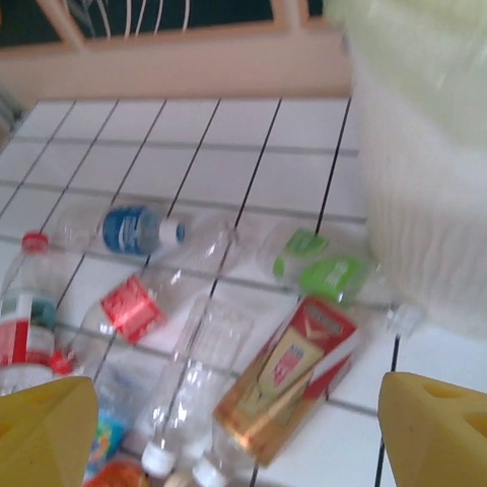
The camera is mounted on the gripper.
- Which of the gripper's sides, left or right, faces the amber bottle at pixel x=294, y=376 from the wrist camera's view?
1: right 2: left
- 1
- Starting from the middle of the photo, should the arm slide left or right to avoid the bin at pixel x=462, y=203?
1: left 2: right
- 1
